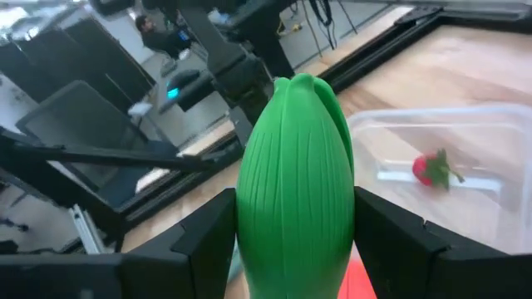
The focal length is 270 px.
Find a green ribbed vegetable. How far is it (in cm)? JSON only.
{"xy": [294, 186], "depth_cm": 8.3}
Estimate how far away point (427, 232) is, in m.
0.067
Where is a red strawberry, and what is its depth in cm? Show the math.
Location: (431, 169)
Edges: (424, 155), (447, 189)
Size in pixels = √((447 - 424)² + (189 - 155)²) = 41 px
Real size ≈ 4.3 cm
Distance = focal length · real size / size in pixels = 270 · 4.3 / 41 = 28.3 cm
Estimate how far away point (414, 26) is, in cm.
50.6
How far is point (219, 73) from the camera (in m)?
0.433
